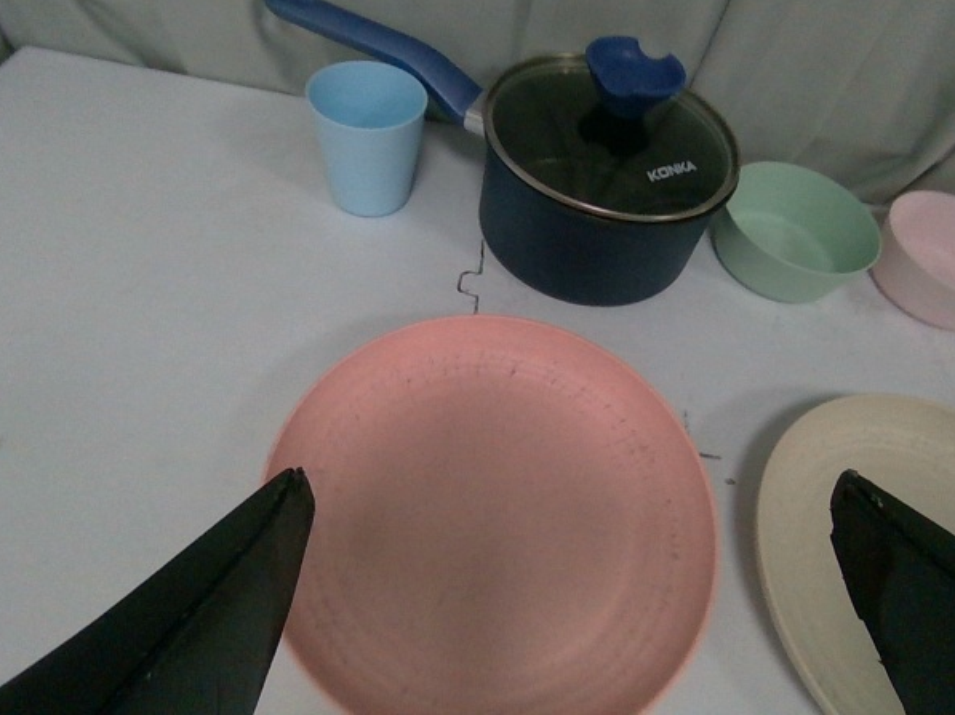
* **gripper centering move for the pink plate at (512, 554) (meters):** left by 0.003 and down by 0.186
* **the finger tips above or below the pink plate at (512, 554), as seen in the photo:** above
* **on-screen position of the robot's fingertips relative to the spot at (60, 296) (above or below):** below
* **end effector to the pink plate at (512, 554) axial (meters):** 0.148
